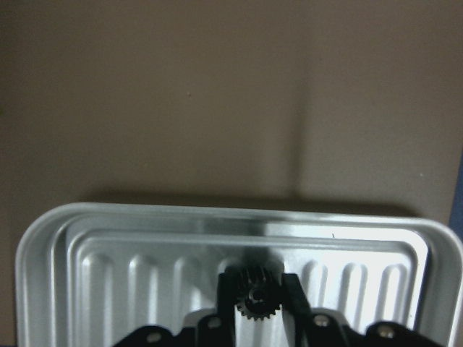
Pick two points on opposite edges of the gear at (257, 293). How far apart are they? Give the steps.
Physical size ~ 1.6 cm
Edge pixels: (238, 293), (278, 293)
Size in pixels = 278 - 238 = 40 px
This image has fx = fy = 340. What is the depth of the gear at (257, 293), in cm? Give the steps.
Depth = focal length * physical size / size in pixels = 340 * 1.6 / 40 = 13.6 cm
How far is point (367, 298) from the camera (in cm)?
16.7
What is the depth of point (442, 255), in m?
0.163
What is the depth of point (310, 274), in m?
0.162
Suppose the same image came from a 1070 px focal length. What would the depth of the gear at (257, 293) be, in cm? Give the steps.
Depth = focal length * physical size / size in pixels = 1070 * 1.6 / 40 = 42.8 cm
